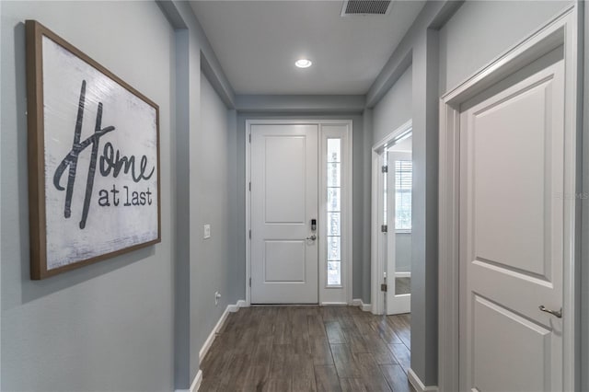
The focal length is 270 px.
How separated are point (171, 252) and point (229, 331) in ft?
5.09

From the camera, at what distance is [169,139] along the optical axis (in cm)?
169

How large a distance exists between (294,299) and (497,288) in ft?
8.30

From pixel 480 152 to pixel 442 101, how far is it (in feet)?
1.49

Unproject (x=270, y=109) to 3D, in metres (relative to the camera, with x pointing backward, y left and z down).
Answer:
(-3.36, 0.31, -1.09)

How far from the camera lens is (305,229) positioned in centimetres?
352

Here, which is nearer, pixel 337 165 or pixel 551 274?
pixel 551 274

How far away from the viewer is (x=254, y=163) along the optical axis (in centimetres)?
352

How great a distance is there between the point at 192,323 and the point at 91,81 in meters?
1.56

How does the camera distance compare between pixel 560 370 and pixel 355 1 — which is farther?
pixel 355 1

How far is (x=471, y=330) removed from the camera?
1599mm

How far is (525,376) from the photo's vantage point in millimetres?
1234

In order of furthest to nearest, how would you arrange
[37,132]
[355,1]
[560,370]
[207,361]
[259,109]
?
[259,109], [207,361], [355,1], [560,370], [37,132]

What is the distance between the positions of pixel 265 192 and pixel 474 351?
8.55 ft

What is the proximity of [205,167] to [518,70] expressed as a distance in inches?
89.4

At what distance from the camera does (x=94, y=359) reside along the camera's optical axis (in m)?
1.05

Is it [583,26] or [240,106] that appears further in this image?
[240,106]

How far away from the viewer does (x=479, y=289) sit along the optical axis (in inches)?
60.7

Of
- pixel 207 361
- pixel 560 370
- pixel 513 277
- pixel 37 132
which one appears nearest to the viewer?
pixel 37 132

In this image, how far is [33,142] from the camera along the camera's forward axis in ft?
2.55

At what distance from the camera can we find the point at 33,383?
801 mm

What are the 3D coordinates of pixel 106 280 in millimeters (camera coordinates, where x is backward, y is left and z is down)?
(-1120, 790, 353)

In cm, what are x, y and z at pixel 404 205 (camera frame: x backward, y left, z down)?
(-404, -166, 15)
